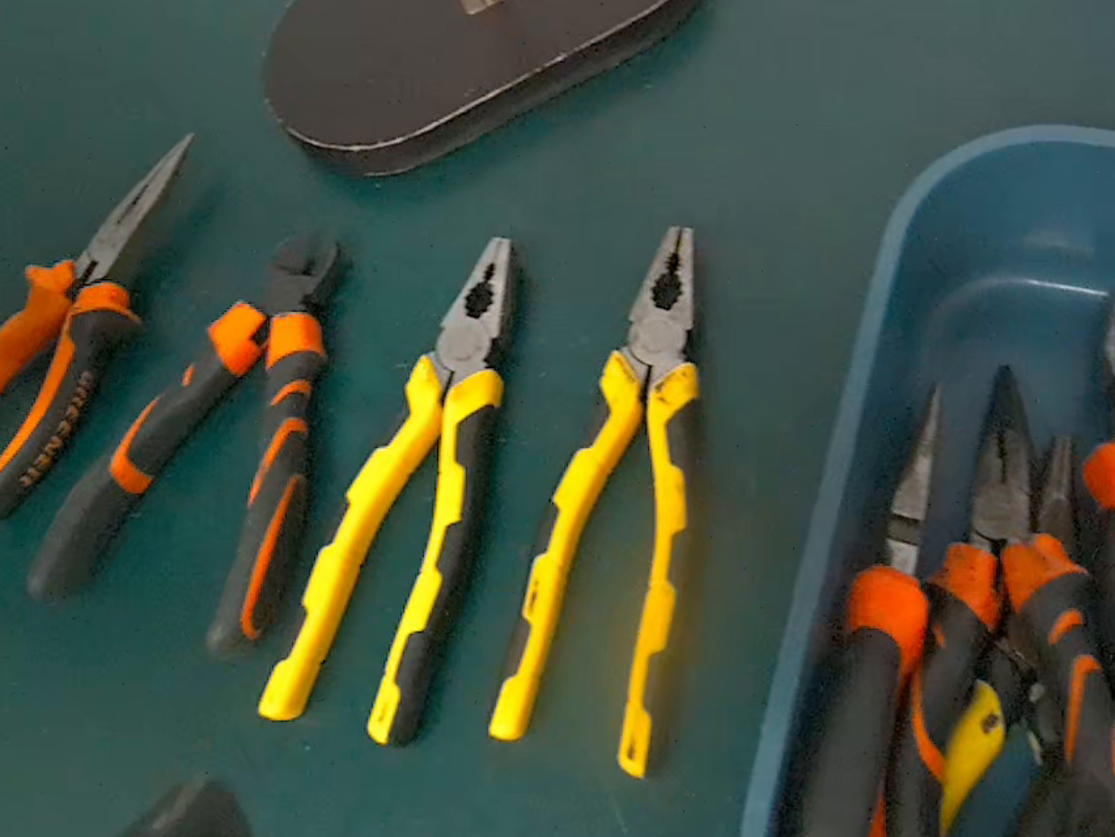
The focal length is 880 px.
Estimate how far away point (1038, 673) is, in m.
0.240
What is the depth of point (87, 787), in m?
0.299
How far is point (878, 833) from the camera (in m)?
0.222
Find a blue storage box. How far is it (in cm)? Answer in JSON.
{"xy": [1051, 216], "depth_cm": 29.4}
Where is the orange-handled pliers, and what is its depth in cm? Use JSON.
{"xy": [75, 309], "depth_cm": 36.7}
